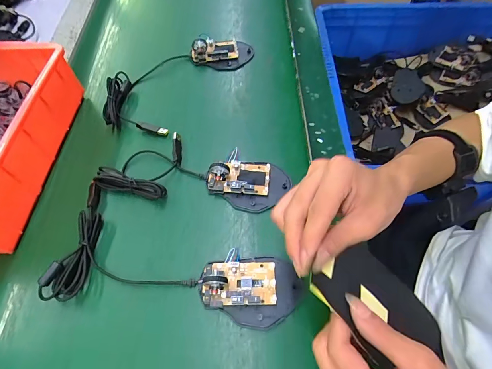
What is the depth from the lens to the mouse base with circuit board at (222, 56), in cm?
51.9
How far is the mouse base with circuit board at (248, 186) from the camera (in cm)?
38.1
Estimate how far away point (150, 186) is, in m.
0.387
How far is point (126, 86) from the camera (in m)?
0.469
